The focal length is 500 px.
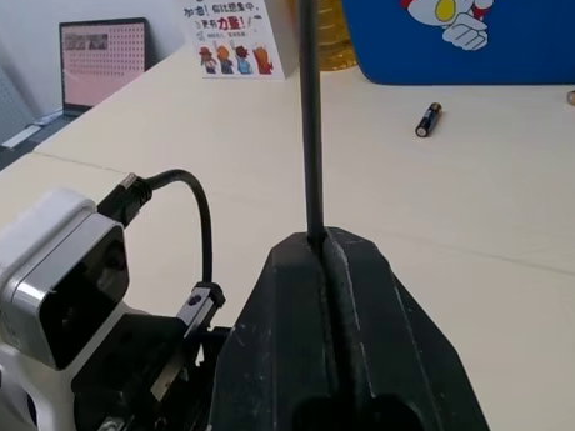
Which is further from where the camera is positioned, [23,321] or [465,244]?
[465,244]

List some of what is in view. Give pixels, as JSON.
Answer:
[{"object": "thin rod", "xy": [308, 64]}]

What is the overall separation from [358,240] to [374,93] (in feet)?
1.729

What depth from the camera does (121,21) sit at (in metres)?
0.994

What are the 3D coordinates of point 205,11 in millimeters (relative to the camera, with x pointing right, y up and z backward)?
(-117, 292, -690)

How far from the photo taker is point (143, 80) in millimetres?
830

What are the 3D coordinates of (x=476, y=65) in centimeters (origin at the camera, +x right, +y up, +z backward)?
(20.1, 16.0, -52.4)

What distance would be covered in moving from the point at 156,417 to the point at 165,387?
0.011 meters

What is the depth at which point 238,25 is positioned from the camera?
0.674m

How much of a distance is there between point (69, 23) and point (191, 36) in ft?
1.789

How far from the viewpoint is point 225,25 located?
0.686 m

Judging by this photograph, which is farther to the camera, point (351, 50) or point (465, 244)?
point (351, 50)

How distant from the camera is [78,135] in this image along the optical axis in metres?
0.717

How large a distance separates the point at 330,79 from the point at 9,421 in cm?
54.0

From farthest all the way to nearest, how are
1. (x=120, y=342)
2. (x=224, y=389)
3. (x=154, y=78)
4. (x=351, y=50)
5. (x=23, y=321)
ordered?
(x=154, y=78) → (x=351, y=50) → (x=120, y=342) → (x=23, y=321) → (x=224, y=389)

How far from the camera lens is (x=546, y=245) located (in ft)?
1.149

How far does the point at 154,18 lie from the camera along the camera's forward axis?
0.951 meters

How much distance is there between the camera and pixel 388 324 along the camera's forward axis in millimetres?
67
